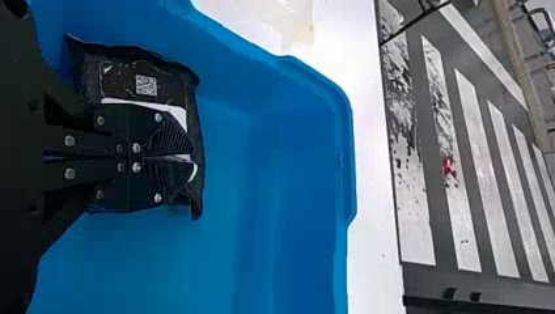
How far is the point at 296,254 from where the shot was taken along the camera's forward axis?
235mm

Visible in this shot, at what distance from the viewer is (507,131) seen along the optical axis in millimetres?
3841

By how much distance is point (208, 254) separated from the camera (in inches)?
8.58

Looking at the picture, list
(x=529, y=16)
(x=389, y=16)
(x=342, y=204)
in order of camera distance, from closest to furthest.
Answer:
(x=342, y=204), (x=389, y=16), (x=529, y=16)

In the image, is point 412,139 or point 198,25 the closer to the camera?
point 198,25

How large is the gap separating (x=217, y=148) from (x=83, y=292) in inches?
5.32

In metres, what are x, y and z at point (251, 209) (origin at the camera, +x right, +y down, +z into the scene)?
(-0.026, 0.048, 0.252)

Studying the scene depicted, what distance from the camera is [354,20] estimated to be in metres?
0.48

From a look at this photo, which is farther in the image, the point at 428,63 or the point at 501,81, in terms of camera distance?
the point at 501,81

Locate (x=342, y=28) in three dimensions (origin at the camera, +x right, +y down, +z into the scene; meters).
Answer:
(0.096, -0.202, 0.447)

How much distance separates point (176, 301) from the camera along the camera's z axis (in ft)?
0.64

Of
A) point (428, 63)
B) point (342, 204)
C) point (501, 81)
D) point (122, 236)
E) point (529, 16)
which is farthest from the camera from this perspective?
point (529, 16)

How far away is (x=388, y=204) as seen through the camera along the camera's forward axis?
388mm

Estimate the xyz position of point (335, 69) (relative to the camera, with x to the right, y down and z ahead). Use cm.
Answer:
(7.7, -12.2, 40.2)

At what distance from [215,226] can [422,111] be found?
252.8cm

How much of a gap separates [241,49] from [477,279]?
268.2 centimetres

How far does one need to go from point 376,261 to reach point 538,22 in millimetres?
7498

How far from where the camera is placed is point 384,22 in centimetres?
242.1

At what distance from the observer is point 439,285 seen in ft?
5.94

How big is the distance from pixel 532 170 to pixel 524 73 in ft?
6.12

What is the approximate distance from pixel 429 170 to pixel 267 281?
7.416 feet

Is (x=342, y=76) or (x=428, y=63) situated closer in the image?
(x=342, y=76)

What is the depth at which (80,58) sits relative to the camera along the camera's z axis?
172mm
